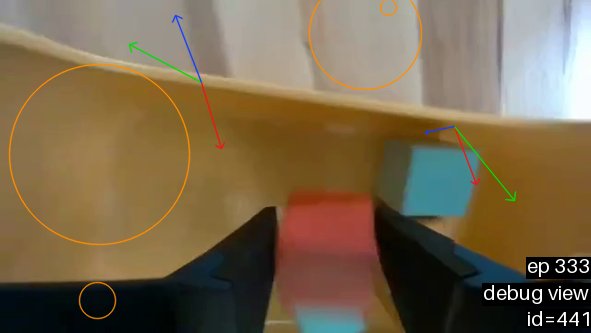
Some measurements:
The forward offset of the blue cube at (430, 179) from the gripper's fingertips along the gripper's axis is 18 millimetres.
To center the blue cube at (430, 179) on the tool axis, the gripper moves 42 millimetres to the right and 8 millimetres up.
